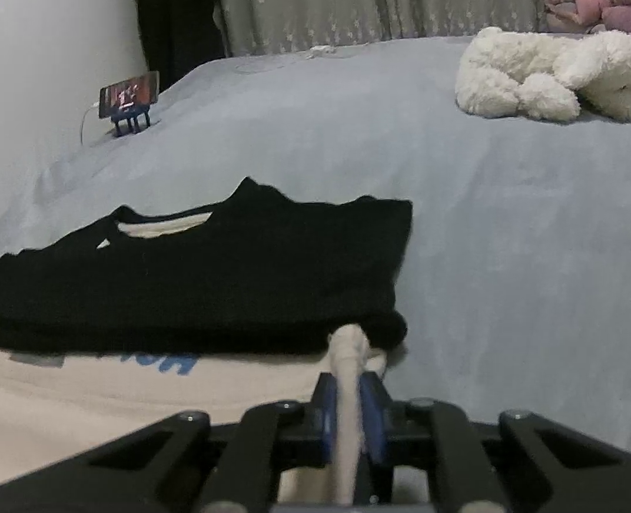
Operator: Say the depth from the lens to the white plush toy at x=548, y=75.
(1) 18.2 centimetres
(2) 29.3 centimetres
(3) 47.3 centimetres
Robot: (3)
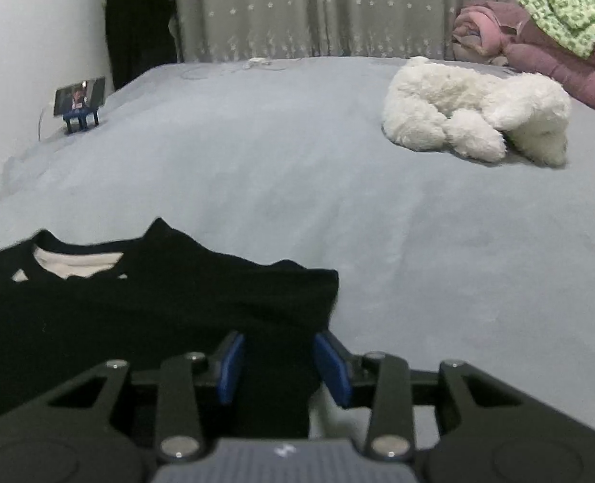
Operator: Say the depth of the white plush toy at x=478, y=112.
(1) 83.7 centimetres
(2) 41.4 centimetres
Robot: (2)
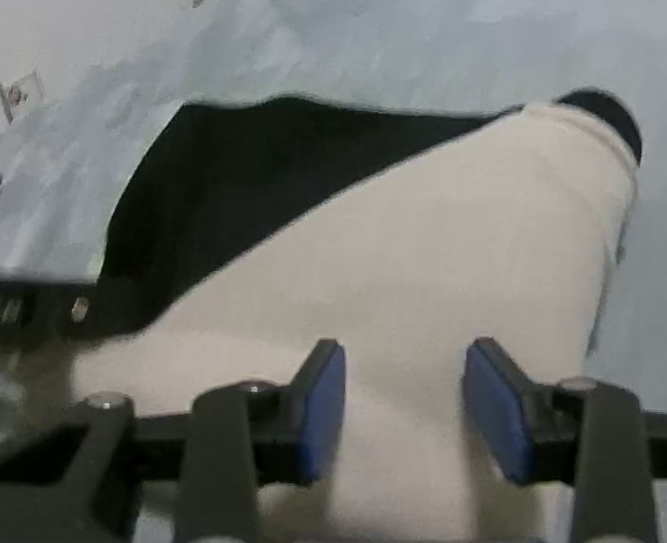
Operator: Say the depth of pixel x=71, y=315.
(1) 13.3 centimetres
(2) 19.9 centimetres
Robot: (2)
